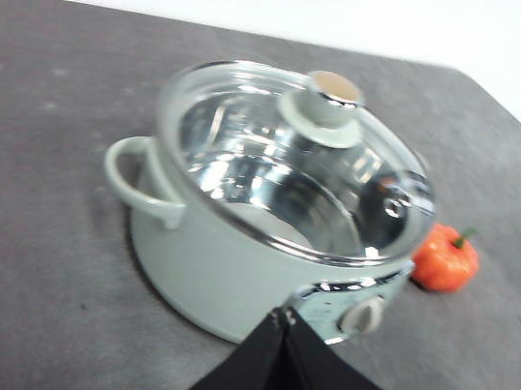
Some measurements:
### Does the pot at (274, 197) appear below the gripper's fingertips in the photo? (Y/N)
N

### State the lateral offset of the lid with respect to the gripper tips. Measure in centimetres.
1.7 centimeters to the left

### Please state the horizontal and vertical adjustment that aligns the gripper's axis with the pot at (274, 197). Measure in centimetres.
0.9 centimeters to the left; 6.2 centimeters down

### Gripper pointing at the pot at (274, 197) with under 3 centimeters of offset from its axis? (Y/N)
N

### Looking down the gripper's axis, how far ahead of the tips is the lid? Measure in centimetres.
34.7 centimeters

